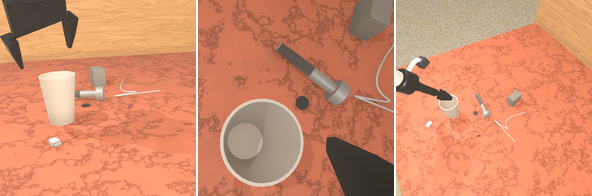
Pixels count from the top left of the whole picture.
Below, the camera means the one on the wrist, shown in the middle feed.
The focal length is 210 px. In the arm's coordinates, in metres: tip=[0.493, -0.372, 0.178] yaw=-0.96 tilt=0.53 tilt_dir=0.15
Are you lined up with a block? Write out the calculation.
Block: at (370, 18)
Going straight down, the gripper lands at: (230, 144)
Gap right in the picture ≈ 0.221 m
Gap up in the picture ≈ 0.188 m
Picture right, in the arm's axes = (cos(yaw), sin(yaw)) = (cos(-0.96), sin(-0.96)) = (0.574, -0.819)
Picture up, in the arm's axes = (-sin(yaw), cos(yaw)) = (0.819, 0.574)
Move = gap right · picture right + gap up · picture up = 0.221 · (0.574, -0.819) + 0.188 · (0.819, 0.574) = (0.281, -0.073) m
Target = tip + move = (0.493, -0.372) + (0.281, -0.073) = (0.774, -0.445) m
Length of the move = √(0.281² + (-0.073)²) = 0.290 m
Lined up (within 0.02 m)? 0.290 ≥ 0.02, so no
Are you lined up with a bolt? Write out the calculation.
Bolt: at (331, 87)
Going straight down, the gripper lands at: (230, 144)
Gap right in the picture ≈ 0.153 m
Gap up in the picture ≈ 0.077 m
Picture right, in the arm's axes = (cos(yaw), sin(yaw)) = (cos(-0.96), sin(-0.96)) = (0.574, -0.819)
Picture up, in the arm's axes = (-sin(yaw), cos(yaw)) = (0.819, 0.574)
Move = gap right · picture right + gap up · picture up = 0.153 · (0.574, -0.819) + 0.077 · (0.819, 0.574) = (0.151, -0.081) m
Target = tip + move = (0.493, -0.372) + (0.151, -0.081) = (0.644, -0.453) m
Length of the move = √(0.151² + (-0.081)²) = 0.171 m
Lined up (within 0.02 m)? 0.171 ≥ 0.02, so no
